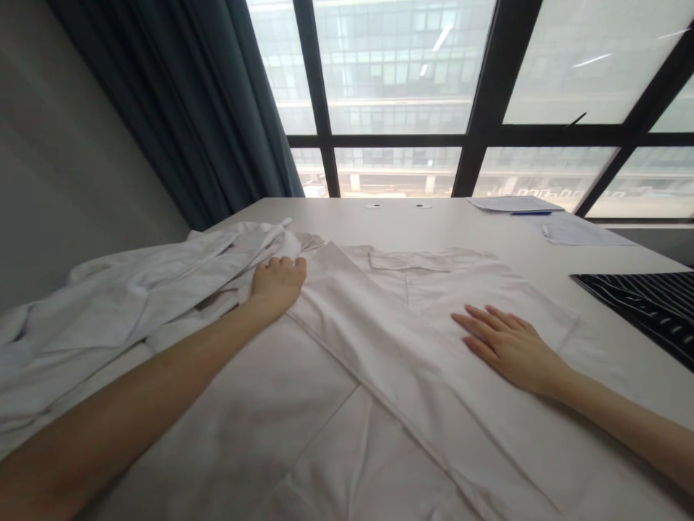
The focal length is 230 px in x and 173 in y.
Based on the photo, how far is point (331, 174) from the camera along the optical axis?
4.495ft

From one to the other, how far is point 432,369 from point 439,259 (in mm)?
312

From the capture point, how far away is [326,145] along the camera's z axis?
1.22 metres

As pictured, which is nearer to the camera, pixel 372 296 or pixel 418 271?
pixel 372 296

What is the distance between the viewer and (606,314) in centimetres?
30.6

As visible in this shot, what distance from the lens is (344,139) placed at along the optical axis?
1.23 m

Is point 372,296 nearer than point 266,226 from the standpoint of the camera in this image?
Yes

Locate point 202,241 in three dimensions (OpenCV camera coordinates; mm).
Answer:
(-311, -54, 547)

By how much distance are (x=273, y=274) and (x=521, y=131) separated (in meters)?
1.53

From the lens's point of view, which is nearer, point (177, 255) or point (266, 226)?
point (177, 255)

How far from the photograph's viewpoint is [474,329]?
302 mm

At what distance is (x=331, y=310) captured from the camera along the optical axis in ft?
1.19

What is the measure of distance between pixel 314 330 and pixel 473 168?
4.529 ft

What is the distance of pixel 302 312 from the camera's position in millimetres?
364

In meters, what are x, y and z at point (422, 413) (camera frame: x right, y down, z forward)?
(0.077, 0.206, 0.219)

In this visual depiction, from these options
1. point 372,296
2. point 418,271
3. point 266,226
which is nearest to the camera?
point 372,296

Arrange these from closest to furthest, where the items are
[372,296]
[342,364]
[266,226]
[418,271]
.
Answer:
1. [342,364]
2. [372,296]
3. [418,271]
4. [266,226]

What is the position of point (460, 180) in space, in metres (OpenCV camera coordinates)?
(0.657, -0.612, 1.220)

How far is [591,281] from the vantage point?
0.37m

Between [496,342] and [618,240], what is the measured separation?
626mm

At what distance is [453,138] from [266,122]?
934 millimetres

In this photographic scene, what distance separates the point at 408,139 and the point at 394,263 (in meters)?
1.18

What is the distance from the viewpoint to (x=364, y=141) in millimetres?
1238
